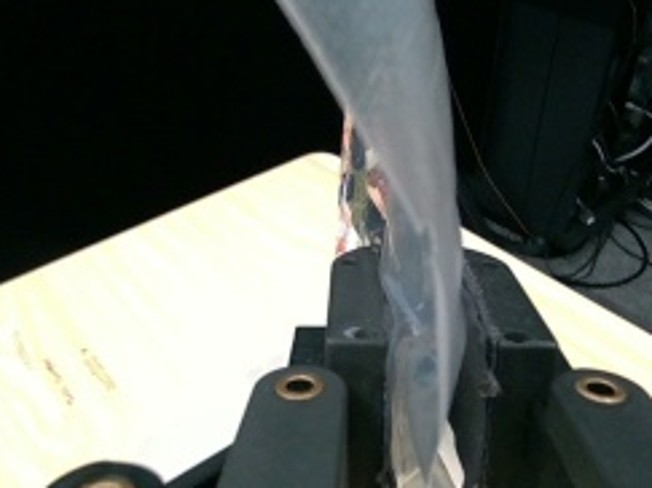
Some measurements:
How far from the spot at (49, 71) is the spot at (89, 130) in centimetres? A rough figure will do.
9 centimetres
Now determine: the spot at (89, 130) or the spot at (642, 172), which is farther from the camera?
the spot at (642, 172)
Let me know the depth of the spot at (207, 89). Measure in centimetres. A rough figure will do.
91 centimetres
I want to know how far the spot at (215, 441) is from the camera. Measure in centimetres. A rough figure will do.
36 centimetres
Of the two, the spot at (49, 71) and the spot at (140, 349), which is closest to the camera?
the spot at (140, 349)
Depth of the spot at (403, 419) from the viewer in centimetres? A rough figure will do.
8 centimetres
